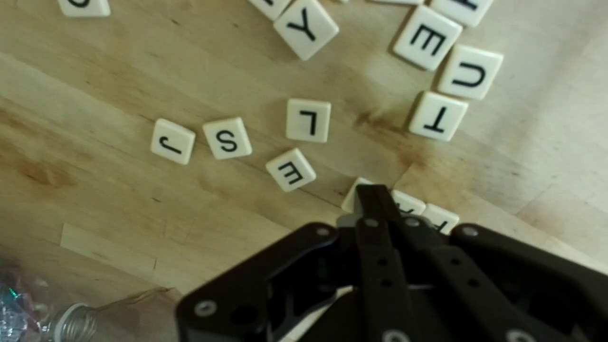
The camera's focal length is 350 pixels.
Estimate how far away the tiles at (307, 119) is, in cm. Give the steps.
True span ≈ 1.9 cm
Edge pixels: (286, 117), (329, 123)
Span in pixels = sqrt((329 - 286)^2 + (123 - 117)^2) = 43 px
Depth = focal length * true span / span in pixels = 350 * 1.9 / 43 = 15.5 cm
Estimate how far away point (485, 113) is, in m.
0.147
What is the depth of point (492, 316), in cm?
7.4
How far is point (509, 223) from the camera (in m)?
0.177
